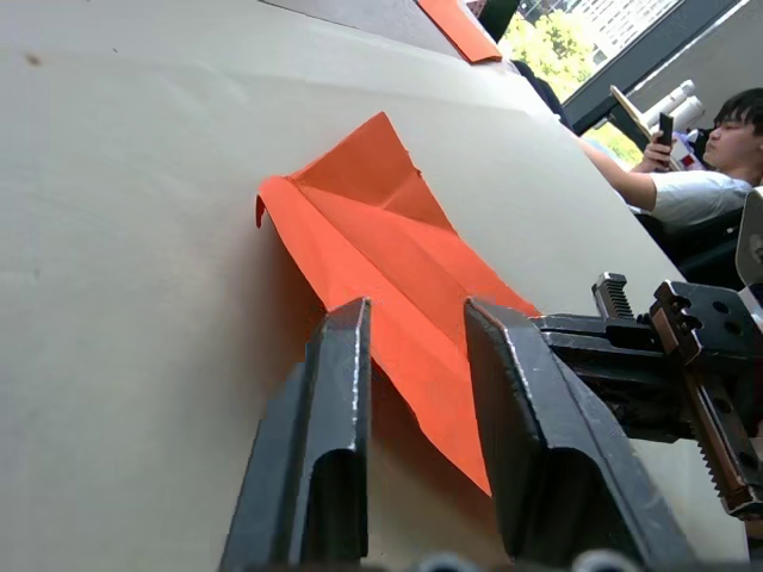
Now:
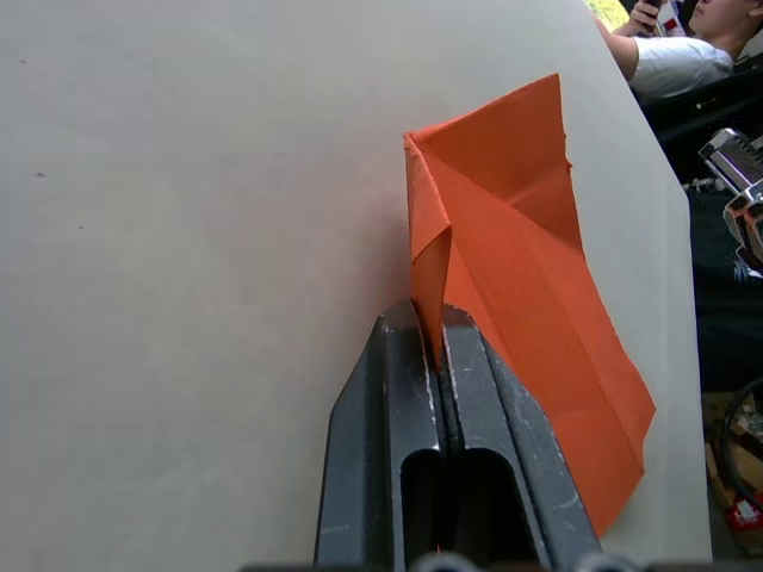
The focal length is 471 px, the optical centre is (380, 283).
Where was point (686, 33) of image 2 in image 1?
[704, 168]
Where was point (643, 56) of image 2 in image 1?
[661, 189]
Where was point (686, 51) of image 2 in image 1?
[704, 183]
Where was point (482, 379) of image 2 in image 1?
on the gripper
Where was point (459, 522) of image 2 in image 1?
on the gripper
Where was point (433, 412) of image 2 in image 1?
on the gripper
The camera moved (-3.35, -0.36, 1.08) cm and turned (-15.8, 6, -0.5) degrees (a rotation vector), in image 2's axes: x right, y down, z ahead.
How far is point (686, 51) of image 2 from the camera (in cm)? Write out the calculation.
Match in image 1: (704, 183)
Lens distortion: small
Corrected for the turn = (704, 183) rotated by (15.8, -6, 0.5) degrees = (665, 50)
Parallax in x = 665 − 686 = -21 px
Pixels from centre = 665 − 380 = 285 px
Depth = (focal length × move right − pixels from centre × move ahead) / parallax = (471 × (-3.35) − 285 × 1.08) / (-21) = (-1577.85 − 307.8) / (-21) = -1885.65 / (-21) = 89.8 cm
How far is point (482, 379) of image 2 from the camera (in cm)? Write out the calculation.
Match in image 1: it moves with the camera, so can't triangulate
Estimated depth ≈ 6.8 cm
